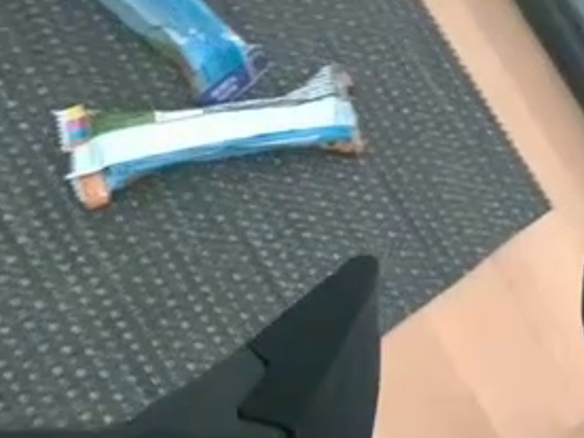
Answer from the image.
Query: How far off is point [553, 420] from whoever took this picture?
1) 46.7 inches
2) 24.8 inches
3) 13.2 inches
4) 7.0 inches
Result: 3
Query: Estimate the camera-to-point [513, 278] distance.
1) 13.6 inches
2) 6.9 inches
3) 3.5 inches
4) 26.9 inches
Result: 1
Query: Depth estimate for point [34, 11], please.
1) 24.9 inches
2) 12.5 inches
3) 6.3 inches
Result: 2
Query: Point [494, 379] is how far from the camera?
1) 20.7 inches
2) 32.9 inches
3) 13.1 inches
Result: 3
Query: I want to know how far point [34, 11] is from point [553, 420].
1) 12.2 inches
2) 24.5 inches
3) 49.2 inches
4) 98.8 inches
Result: 1
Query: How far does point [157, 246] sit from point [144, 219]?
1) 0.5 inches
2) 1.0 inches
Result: 1
